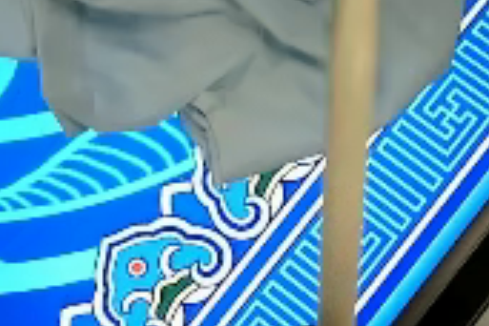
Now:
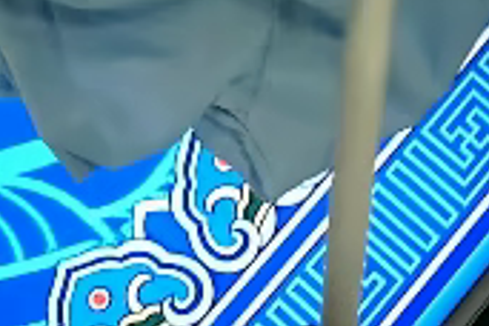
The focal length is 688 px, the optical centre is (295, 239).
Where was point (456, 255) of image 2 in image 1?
[442, 214]
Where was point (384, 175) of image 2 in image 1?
[375, 151]
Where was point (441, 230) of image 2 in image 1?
[428, 193]
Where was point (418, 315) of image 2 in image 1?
[411, 268]
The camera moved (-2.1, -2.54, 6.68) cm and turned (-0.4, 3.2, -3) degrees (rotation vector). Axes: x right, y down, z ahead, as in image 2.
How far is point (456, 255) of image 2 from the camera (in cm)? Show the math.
Match in image 1: (442, 214)
Lens distortion: small
Corrected for the turn = (442, 214) rotated by (0.4, -3.2, 3) degrees = (404, 216)
Parallax in x = 404 - 456 = -52 px
Pixels from centre = 404 - 295 = 109 px
Depth = (focal length * move right - pixels from centre * move ahead) / parallax = (688 * (-2.1) - 109 * 6.68) / (-52) = (-1444.8 - 728.12) / (-52) = -2172.92 / (-52) = 41.8 cm
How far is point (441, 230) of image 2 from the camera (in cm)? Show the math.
Match in image 1: (428, 193)
Lens distortion: small
Corrected for the turn = (428, 193) rotated by (0.4, -3.2, 3) degrees = (391, 195)
Parallax in x = 391 - 441 = -50 px
Pixels from centre = 391 - 295 = 96 px
Depth = (focal length * move right - pixels from centre * move ahead) / parallax = (688 * (-2.1) - 96 * 6.68) / (-50) = (-1444.8 - 641.28) / (-50) = -2086.08 / (-50) = 41.7 cm
